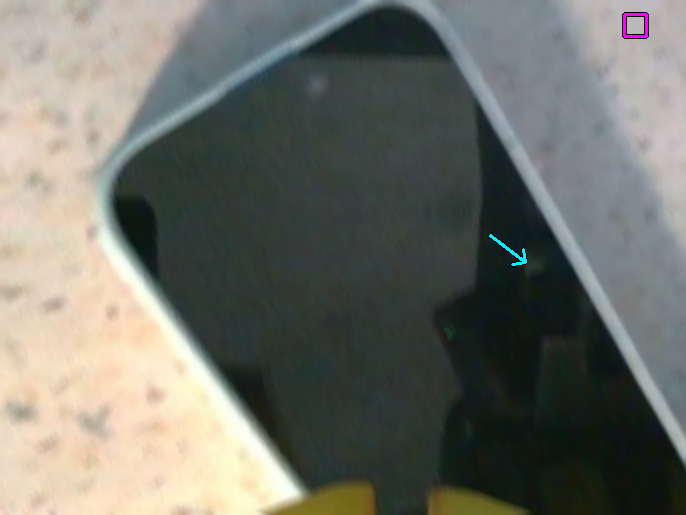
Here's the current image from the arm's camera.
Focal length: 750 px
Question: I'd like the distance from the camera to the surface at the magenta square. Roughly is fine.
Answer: From the look of it, the surface at the magenta square is 171 millimeters from the camera.

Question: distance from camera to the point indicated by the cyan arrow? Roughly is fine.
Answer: The point indicated by the cyan arrow sits 152 millimeters from the camera.

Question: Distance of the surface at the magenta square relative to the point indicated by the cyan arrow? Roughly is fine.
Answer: The direct distance between the point indicated by the cyan arrow and the surface at the magenta square works out to 66 millimeters.

